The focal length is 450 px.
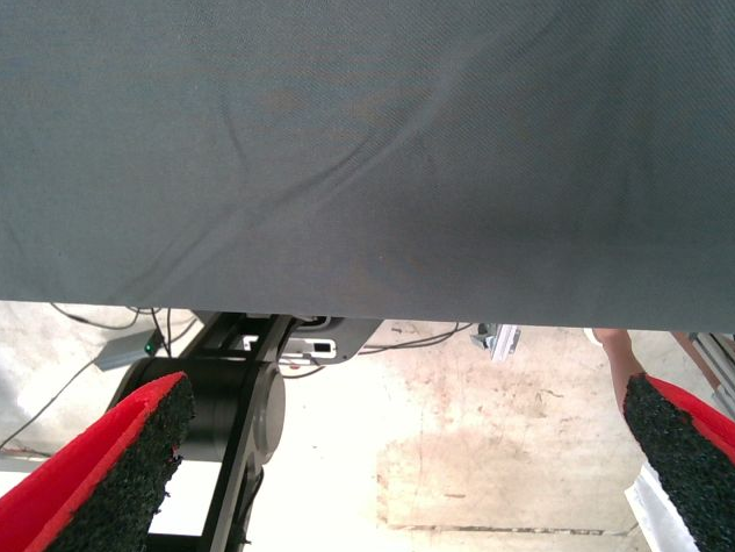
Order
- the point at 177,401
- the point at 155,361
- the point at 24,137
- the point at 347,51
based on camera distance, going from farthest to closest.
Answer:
the point at 155,361 → the point at 24,137 → the point at 347,51 → the point at 177,401

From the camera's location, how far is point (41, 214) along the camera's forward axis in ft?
0.666

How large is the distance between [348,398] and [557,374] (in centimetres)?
78.5

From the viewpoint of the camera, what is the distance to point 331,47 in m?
0.159

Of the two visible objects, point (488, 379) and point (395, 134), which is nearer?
point (395, 134)

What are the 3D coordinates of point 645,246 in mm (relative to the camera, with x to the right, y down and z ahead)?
(125, -13, 200)

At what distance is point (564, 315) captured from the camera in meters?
0.224

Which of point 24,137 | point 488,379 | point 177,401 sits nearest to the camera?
point 177,401

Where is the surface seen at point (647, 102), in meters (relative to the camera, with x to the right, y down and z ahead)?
(0.104, -0.064, 0.165)

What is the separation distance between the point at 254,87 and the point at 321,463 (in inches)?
81.56

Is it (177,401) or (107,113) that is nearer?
(177,401)

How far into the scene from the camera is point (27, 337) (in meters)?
1.618

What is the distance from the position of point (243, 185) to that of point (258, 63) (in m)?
0.050

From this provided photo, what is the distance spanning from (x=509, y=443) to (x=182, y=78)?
1.992 meters

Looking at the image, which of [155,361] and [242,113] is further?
[155,361]

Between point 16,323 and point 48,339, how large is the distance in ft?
0.367

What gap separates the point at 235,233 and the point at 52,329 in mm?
1758

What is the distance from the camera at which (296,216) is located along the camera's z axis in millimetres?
199

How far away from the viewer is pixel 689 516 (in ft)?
0.254

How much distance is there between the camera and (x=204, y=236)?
0.677ft

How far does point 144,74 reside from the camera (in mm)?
167

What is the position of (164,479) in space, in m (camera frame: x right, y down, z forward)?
(-0.038, 0.038, 0.083)

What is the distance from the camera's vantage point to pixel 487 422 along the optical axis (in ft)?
5.882
